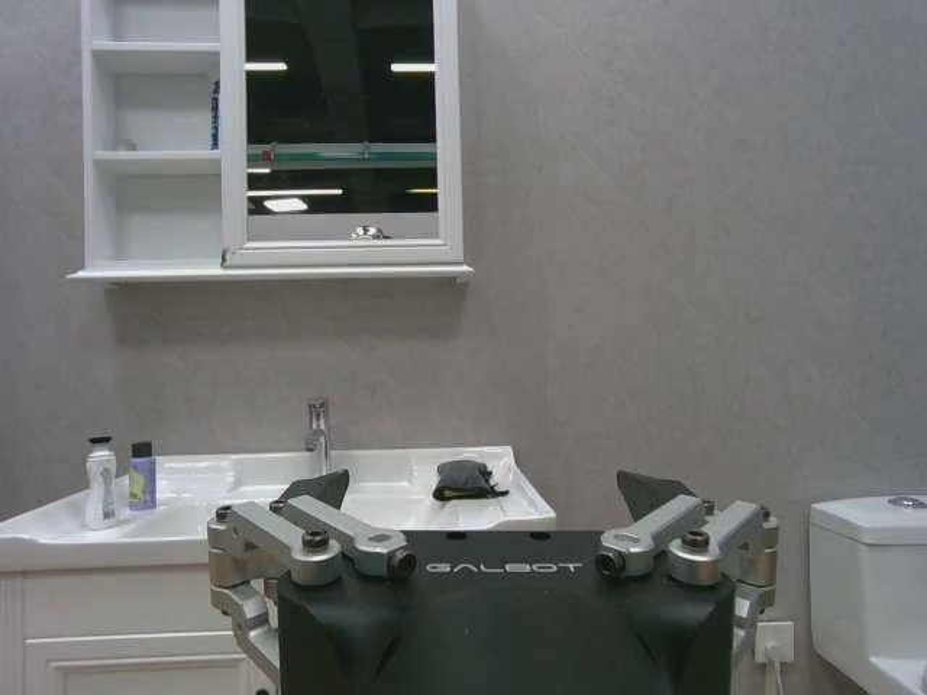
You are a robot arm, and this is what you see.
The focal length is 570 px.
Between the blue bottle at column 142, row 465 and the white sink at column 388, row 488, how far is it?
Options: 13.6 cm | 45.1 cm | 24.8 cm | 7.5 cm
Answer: 45.1 cm
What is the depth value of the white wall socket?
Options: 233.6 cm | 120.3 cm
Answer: 120.3 cm
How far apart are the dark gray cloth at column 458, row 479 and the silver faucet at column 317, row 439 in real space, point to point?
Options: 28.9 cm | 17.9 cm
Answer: 28.9 cm
